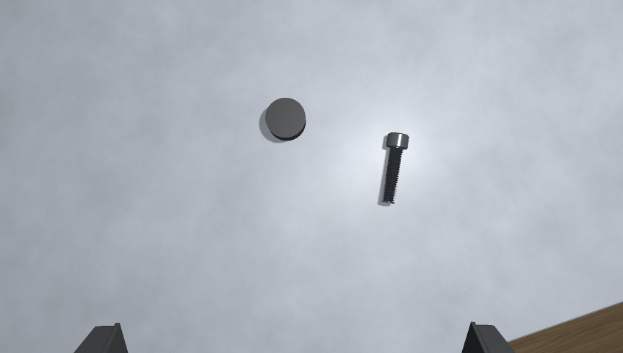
| the cylinder @ (286,119) range from camera | 36cm |
| the bolt @ (394,163) distance from viewpoint | 37cm |
| the cylinder @ (286,119) / pixel (138,203) distance | 15cm |
| pixel (256,137) range from camera | 38cm |
| pixel (198,192) distance from lens | 38cm |
| distance camera to pixel (162,56) | 38cm |
| the bolt @ (394,163) → pixel (162,56) length | 23cm |
